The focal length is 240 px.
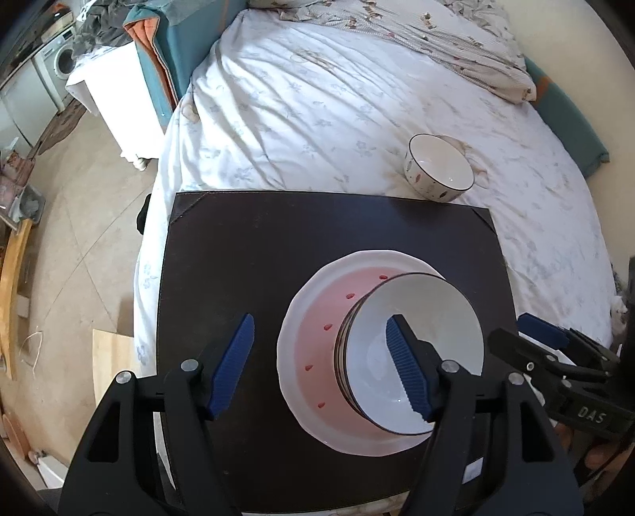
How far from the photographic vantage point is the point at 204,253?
0.817 ft

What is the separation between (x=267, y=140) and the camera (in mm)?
321

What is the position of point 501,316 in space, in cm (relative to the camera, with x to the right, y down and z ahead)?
(26.5, 9.0, 27.6)

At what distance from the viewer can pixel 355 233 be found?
287 millimetres

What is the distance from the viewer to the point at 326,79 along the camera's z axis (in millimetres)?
396

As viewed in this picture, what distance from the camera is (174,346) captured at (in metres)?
0.208

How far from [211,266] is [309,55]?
53.3cm

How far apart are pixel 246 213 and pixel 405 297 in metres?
0.201

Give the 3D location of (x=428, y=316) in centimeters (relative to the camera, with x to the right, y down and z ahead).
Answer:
(7.5, 4.2, 15.3)

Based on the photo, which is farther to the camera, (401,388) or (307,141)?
(307,141)

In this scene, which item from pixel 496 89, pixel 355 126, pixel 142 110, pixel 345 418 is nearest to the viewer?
pixel 345 418

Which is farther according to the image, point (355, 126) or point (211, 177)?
point (355, 126)

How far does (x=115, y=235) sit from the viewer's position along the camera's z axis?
673mm

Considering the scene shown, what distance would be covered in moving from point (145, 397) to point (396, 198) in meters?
0.334

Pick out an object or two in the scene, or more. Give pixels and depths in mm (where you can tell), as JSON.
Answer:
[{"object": "dark mat", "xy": [278, 245], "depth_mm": 266}, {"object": "white cabinet", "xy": [115, 98]}, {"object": "tiled floor", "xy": [78, 222]}, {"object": "white floral bedsheet", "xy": [318, 118], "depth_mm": 355}, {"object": "pink strawberry-patterned plate", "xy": [318, 342], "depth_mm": 212}]

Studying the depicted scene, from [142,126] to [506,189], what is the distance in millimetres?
1018

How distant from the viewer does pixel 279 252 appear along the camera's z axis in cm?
26.4

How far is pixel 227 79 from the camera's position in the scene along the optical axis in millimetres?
348
